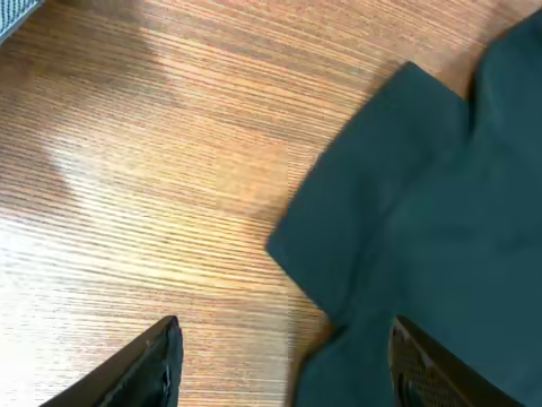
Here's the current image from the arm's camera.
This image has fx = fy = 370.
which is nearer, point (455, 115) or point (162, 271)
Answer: Point (162, 271) is nearer.
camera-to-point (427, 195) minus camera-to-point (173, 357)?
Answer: Roughly 167 millimetres.
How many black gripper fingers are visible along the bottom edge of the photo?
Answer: Two black gripper fingers are visible.
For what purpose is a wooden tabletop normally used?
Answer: It is normally used as a flat surface on which to place or work on things.
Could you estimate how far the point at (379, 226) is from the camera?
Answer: Approximately 249 millimetres.
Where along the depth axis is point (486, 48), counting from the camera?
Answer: Maybe 269 millimetres.
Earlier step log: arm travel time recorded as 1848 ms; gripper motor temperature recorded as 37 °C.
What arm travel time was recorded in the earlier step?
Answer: 1848 ms
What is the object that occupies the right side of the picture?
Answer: A piece of dark fabric.
